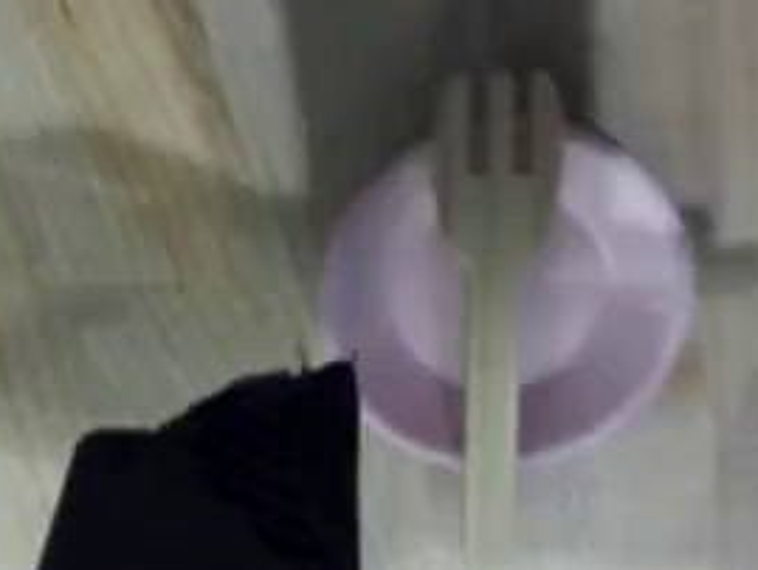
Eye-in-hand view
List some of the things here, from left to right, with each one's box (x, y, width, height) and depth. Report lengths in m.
1. pink bowl: [318, 133, 378, 333], 0.224 m
2. wooden fork: [434, 73, 130, 486], 0.195 m

